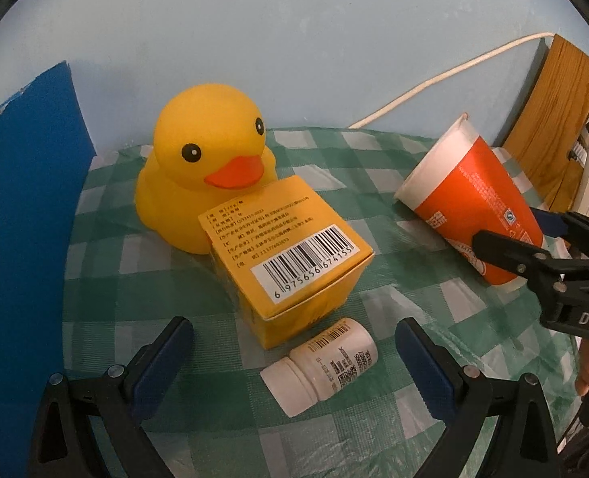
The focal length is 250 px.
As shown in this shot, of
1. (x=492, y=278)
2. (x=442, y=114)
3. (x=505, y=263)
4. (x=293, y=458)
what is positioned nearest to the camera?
(x=293, y=458)

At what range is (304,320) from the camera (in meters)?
0.099

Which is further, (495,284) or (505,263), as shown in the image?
(495,284)

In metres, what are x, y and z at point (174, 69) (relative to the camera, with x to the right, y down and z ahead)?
(-0.101, -0.145, 0.156)

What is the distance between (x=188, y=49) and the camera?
14.6cm

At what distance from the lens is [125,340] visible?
101 millimetres

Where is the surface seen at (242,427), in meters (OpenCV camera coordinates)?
(-0.024, 0.085, 0.087)

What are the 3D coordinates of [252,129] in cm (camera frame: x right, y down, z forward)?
(-1.7, -4.6, 9.6)

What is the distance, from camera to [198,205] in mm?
105

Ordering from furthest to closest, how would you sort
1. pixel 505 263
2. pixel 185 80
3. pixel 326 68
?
pixel 326 68, pixel 185 80, pixel 505 263

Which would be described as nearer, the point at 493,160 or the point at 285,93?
the point at 493,160

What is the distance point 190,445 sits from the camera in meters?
0.077

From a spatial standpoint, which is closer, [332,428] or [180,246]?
[332,428]

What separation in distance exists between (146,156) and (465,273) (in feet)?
0.924

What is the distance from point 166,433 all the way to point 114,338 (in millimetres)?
57

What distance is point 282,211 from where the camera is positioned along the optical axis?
3.77 inches

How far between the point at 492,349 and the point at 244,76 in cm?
28.9

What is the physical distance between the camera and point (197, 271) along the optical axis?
13.1 cm

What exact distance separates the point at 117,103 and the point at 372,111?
0.258 m

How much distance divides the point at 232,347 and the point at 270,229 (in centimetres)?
6.3

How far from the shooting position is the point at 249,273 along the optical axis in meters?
0.079

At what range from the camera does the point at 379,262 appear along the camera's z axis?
150 millimetres

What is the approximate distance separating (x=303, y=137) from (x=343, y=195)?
0.270 ft
